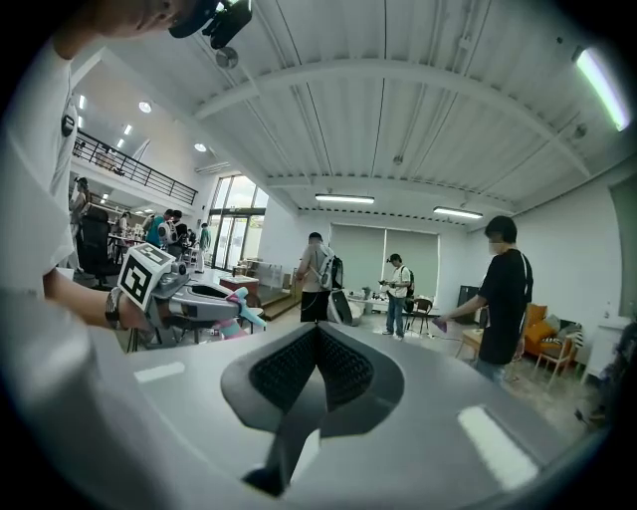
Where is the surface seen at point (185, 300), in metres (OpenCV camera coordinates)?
(-0.189, 0.069, 0.167)

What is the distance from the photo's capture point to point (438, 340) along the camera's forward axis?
7.472 feet

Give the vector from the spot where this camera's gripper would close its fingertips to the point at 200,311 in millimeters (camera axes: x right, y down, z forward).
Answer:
(-163, 33, 69)

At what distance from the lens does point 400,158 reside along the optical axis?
1.938 metres

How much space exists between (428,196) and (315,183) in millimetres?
2328

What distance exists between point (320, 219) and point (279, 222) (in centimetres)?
150.8

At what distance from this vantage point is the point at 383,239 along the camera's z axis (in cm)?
451.4

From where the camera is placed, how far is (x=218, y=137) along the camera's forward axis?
5.361 feet

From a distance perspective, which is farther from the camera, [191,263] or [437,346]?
[191,263]

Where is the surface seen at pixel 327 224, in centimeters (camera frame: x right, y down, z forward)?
(30.5, -87.7, 481.7)

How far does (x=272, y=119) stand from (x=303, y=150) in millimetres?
720

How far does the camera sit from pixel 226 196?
625.3cm

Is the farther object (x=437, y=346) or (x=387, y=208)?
(x=387, y=208)

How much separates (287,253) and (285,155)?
323.7 centimetres

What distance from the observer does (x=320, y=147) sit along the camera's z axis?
204.9 cm

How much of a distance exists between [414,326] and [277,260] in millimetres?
4489

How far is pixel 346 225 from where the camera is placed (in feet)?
15.738

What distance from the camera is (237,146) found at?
202.6 centimetres

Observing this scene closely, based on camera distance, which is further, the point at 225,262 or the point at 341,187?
the point at 225,262

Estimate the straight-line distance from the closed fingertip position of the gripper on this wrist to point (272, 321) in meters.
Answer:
3.128

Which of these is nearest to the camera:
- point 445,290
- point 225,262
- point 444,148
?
point 444,148

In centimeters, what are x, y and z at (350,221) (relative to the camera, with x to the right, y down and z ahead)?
(102.8, -95.5, 467.2)

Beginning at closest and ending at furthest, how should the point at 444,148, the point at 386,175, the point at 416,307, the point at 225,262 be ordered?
the point at 444,148 < the point at 386,175 < the point at 416,307 < the point at 225,262

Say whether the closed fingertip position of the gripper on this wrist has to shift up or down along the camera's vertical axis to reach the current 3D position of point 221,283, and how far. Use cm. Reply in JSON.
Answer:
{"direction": "down", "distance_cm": 48.6}

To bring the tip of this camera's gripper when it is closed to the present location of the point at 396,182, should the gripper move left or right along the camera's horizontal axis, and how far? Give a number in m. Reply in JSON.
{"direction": "right", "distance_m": 1.472}

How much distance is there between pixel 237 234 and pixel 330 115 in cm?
579.9

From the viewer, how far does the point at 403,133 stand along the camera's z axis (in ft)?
4.888
